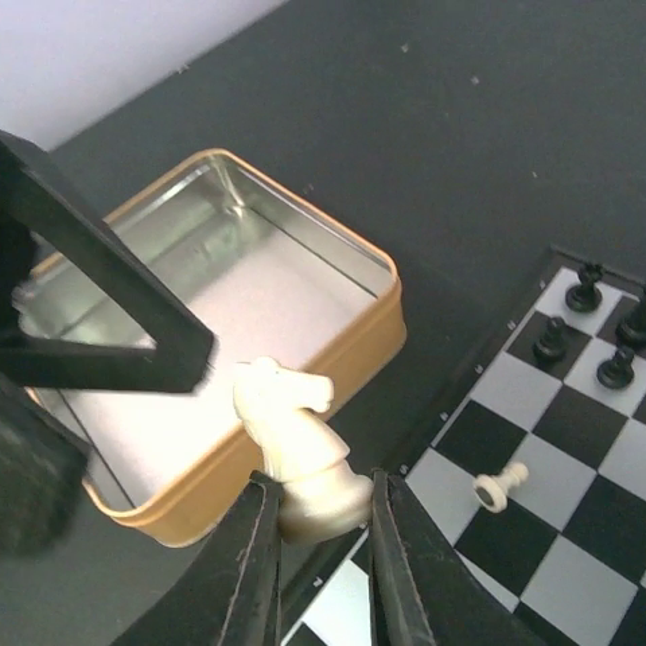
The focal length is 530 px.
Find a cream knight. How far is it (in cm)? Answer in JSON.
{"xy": [291, 442], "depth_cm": 8.6}
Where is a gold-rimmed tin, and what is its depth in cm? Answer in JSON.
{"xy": [374, 323], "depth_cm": 26.0}
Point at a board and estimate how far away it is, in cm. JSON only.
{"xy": [637, 458], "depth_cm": 22.7}
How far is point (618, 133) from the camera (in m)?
0.358
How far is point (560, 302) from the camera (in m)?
0.278
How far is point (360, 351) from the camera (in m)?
0.267
